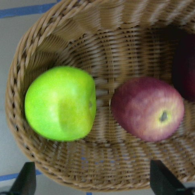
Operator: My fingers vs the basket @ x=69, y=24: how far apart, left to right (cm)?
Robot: 2.0 cm to the left
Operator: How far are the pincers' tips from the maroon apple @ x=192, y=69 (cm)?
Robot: 15.3 cm
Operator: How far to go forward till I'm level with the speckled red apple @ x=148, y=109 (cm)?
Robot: 5.0 cm
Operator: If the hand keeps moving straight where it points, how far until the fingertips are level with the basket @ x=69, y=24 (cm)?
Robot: 4.8 cm
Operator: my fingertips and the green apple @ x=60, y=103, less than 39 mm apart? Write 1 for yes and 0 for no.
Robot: 0
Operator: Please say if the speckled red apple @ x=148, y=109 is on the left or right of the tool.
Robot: right
